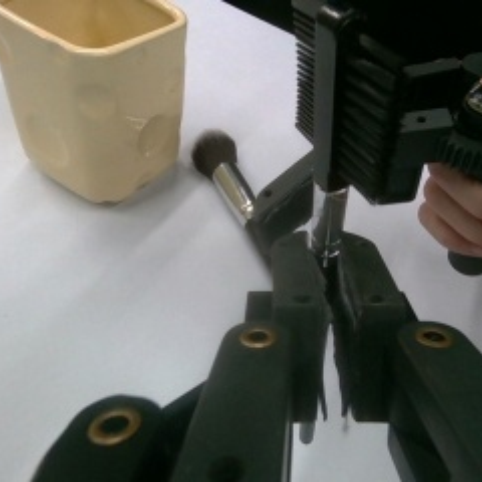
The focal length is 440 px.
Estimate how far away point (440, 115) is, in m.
0.158
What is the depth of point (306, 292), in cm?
8.2
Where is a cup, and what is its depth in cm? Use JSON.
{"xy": [89, 53], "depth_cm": 20.0}
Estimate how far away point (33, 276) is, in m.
0.239
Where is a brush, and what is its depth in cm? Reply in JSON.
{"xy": [211, 155], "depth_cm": 30.7}
